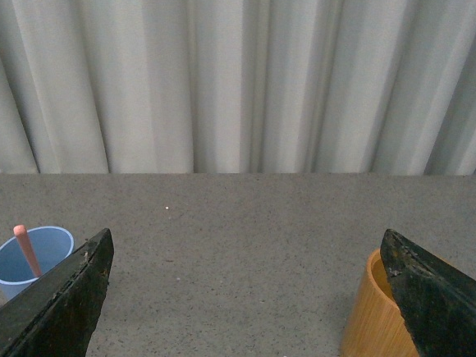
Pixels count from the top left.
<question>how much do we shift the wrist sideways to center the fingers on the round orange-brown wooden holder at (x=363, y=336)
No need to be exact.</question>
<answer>128 mm right</answer>
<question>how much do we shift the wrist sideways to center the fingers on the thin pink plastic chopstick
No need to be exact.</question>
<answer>140 mm left</answer>
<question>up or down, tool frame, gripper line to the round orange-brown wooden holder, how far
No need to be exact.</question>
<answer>213 mm down</answer>
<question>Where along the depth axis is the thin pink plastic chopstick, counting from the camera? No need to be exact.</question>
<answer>around 222 mm</answer>
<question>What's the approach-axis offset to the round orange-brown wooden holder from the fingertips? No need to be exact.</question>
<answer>around 100 mm</answer>
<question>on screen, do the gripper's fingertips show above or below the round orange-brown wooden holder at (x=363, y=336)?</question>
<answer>above</answer>
